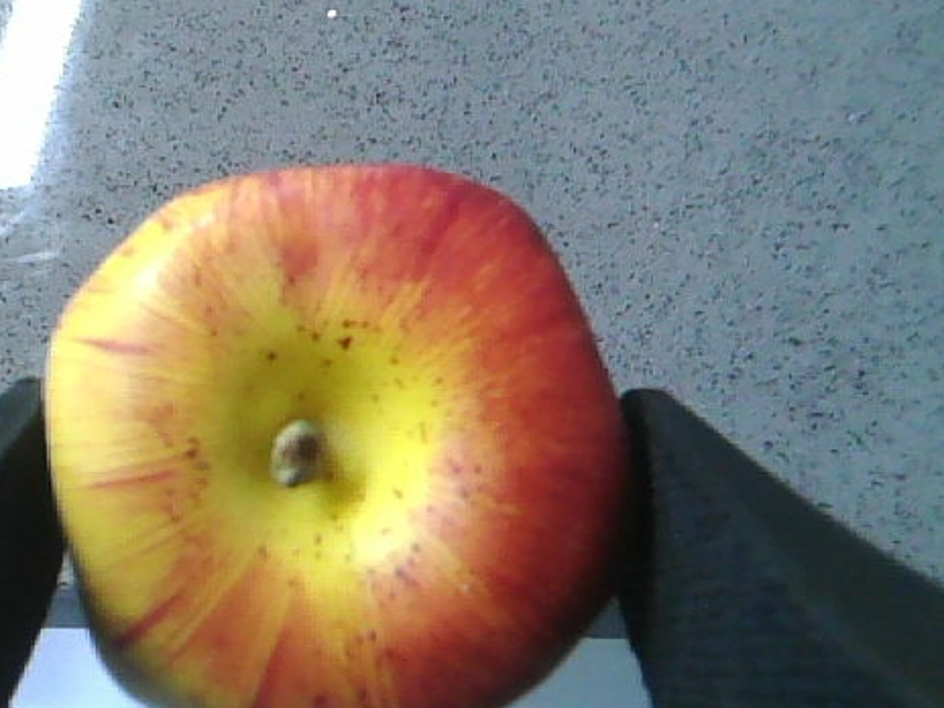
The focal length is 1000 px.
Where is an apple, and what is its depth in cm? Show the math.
Position in the image: (338, 436)
Edges: (49, 445), (625, 445)
Size in the image = 625 - 49 = 576 px
True size ~ 6.0 cm
Depth = focal length * true size / size in the image = 1000 * 6.0 / 576 = 10.4 cm
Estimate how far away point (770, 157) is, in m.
0.387
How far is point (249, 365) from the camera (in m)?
0.103
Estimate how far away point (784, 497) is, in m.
0.092
